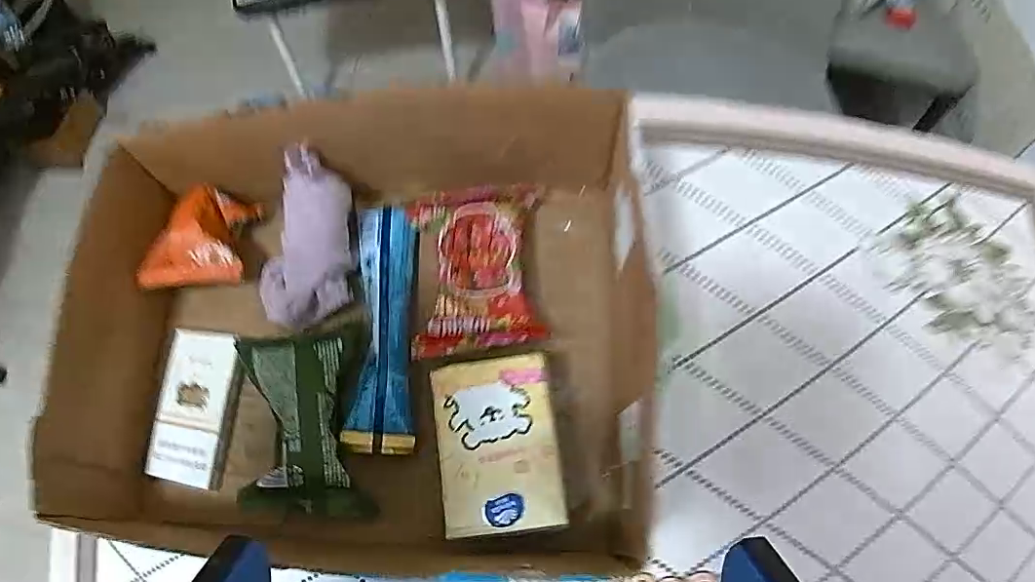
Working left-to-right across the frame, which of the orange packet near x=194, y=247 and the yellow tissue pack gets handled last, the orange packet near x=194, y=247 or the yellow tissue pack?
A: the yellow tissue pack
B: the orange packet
A
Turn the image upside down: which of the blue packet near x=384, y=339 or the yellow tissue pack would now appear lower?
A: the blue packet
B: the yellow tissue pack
A
